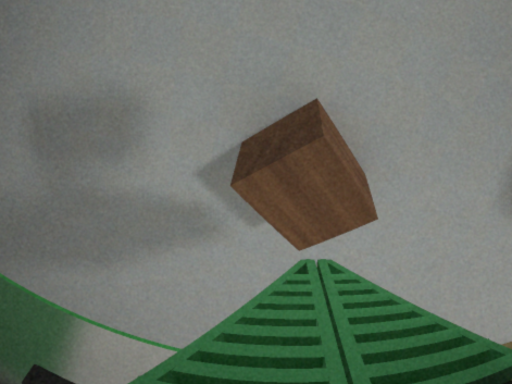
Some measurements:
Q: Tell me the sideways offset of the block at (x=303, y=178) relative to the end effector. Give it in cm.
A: left: 0.2
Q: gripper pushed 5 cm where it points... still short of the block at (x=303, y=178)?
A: Nope
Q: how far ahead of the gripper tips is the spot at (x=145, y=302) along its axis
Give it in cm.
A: 13.2
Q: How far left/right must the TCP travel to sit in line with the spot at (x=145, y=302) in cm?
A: left: 16.0
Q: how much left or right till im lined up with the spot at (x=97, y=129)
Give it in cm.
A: left: 10.8
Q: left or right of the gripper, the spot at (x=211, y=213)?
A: left
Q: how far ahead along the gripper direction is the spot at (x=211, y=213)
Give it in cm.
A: 7.6
